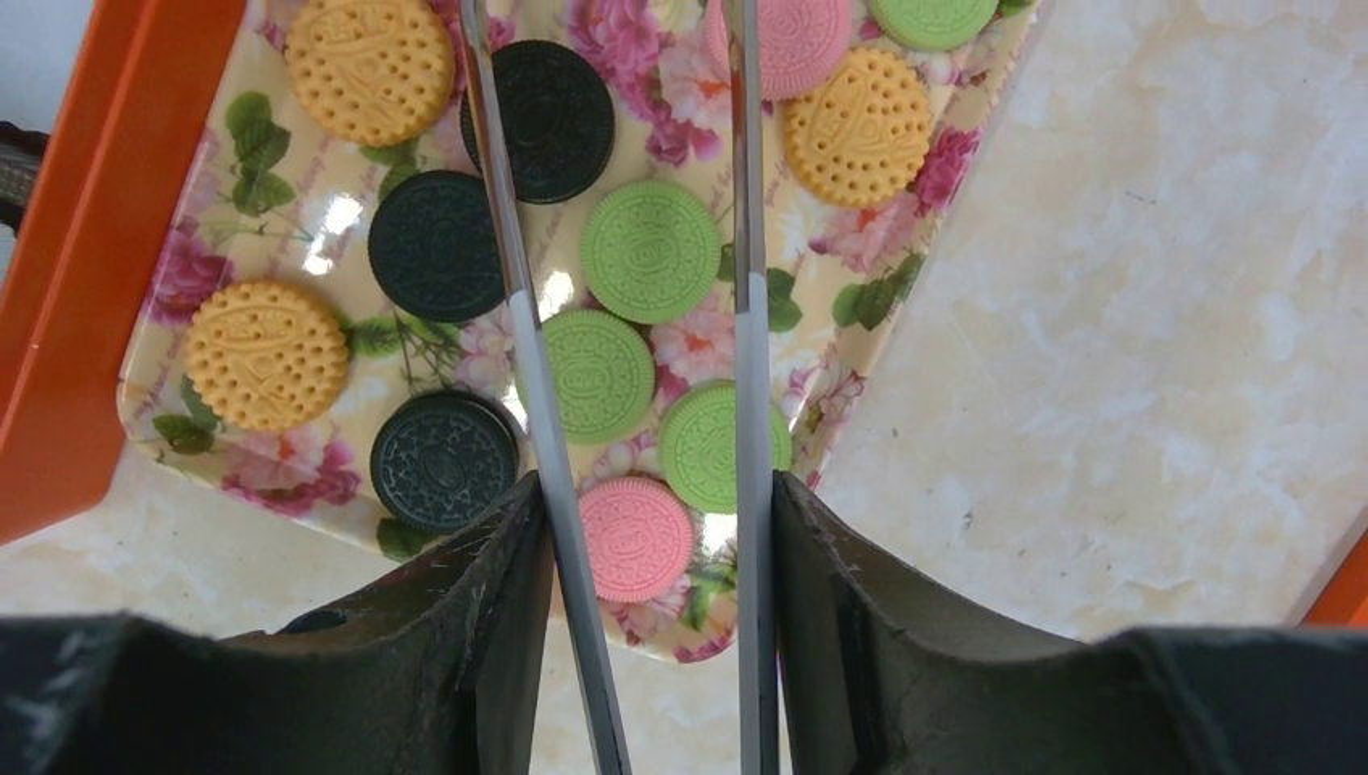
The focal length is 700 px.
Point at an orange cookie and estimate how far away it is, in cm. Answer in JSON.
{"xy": [857, 125], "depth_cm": 21.7}
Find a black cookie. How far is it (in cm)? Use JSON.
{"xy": [434, 249], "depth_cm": 21.1}
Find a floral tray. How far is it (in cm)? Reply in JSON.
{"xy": [283, 226], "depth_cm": 22.0}
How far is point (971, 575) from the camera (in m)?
0.260
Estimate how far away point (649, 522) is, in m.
0.236
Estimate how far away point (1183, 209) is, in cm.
24.5
